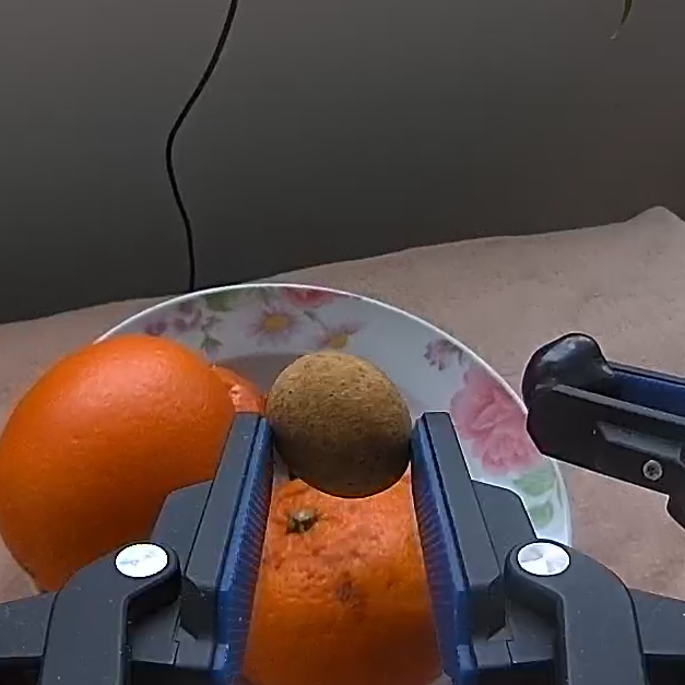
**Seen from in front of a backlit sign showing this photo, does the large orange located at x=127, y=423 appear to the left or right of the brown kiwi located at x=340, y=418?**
Left

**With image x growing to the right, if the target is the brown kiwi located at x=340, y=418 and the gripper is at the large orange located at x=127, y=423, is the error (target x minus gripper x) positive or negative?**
Positive

